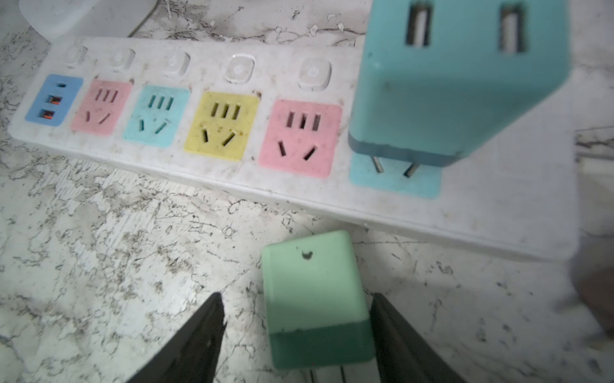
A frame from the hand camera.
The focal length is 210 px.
To reach the white power strip at (499,205), the hand has to go right.
Aligning the fingers with the white power strip at (499,205), as seen in the wrist camera, takes a vertical move of 4.7 centimetres up.
Seen from the gripper's frame, the fingertips reach the mint green plug at (315,285) by moving 0.6 centimetres to the right, 1.7 centimetres up and 0.3 centimetres back.
Relative to where the jaws point in the wrist view, the teal plug at (459,82) is 8.6 centimetres up.
Taken left-right from the claw, the teal plug at (459,82) is located 3.4 centimetres to the right.
